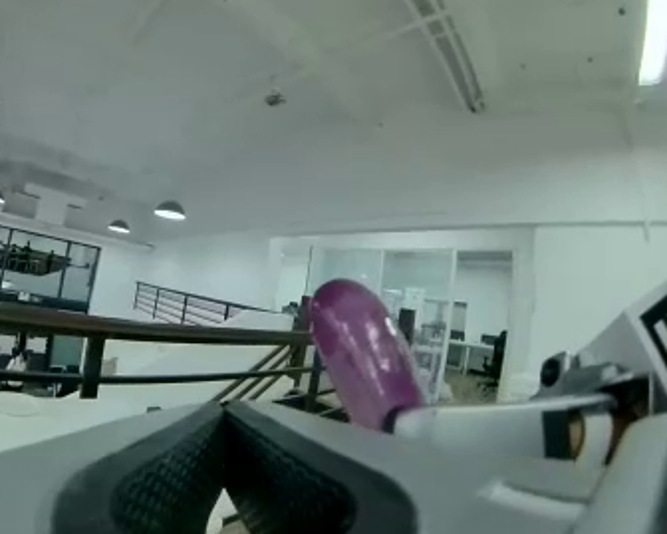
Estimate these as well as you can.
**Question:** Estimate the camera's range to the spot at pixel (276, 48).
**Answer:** 270.8 centimeters

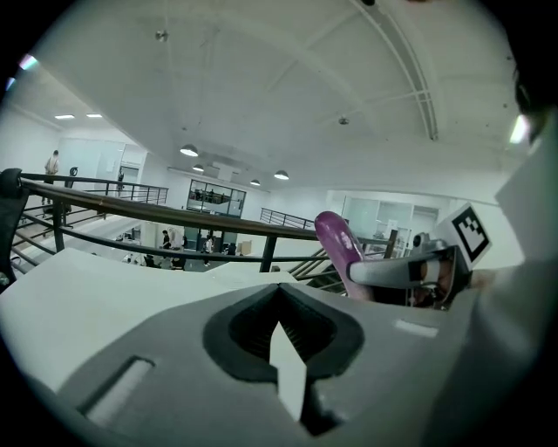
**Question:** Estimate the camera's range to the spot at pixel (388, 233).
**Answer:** 405.7 centimeters

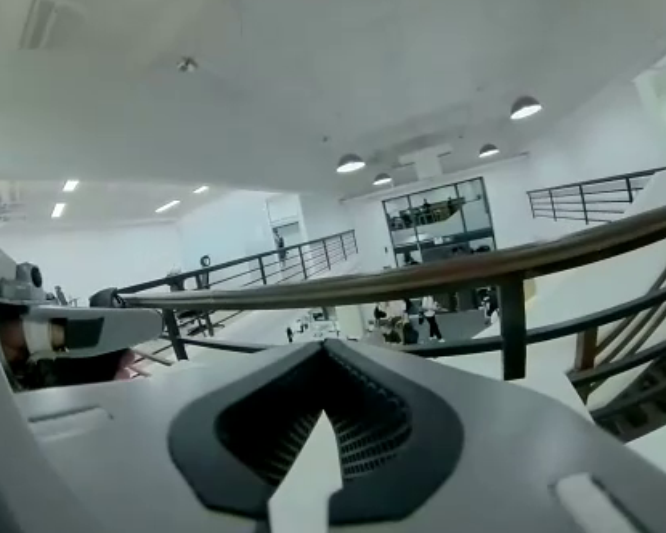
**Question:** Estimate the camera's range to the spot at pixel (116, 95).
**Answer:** 174.8 centimeters

